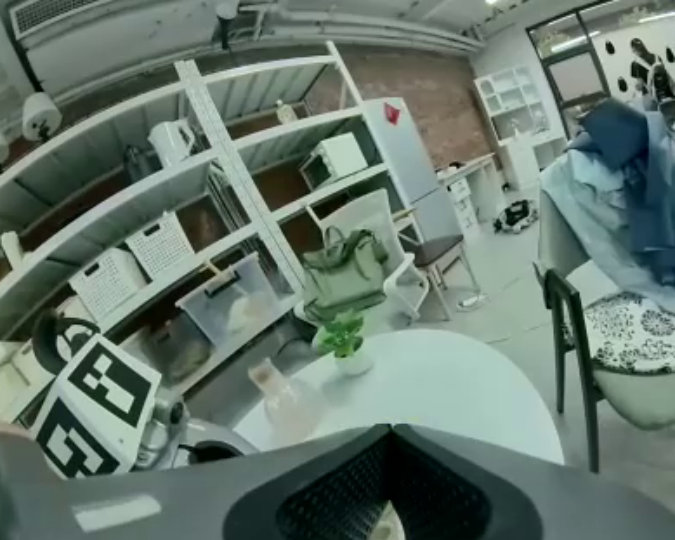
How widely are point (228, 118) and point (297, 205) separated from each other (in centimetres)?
103.5

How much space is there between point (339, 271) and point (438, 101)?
3.246m

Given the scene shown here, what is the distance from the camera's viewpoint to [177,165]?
46.34 inches

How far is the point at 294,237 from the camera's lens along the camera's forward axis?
205.5cm

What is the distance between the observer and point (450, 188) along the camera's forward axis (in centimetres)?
224.9

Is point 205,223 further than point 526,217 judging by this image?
No

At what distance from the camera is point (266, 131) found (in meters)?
1.395

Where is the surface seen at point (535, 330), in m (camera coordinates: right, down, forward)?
(0.925, 0.276, 0.994)

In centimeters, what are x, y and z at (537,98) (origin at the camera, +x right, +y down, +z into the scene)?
(291.2, -282.3, 302.1)

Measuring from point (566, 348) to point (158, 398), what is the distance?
0.716 m

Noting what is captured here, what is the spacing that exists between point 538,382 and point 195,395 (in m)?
2.017

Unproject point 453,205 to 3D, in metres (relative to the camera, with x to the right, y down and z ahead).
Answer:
(1.045, -0.616, 2.250)

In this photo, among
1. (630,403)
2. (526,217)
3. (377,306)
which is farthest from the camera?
(526,217)

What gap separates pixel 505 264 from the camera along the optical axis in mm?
1667

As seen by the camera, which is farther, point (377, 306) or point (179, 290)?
point (179, 290)

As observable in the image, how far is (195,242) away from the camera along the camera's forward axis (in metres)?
1.784

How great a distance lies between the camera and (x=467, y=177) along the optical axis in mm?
2705

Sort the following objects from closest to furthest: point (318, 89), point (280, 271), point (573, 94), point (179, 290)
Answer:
point (280, 271) < point (179, 290) < point (318, 89) < point (573, 94)

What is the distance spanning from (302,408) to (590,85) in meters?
5.349

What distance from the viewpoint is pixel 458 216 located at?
230.3cm

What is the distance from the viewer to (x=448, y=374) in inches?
11.02

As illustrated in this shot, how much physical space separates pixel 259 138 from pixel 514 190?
3.770 m

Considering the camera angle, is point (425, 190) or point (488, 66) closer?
point (425, 190)
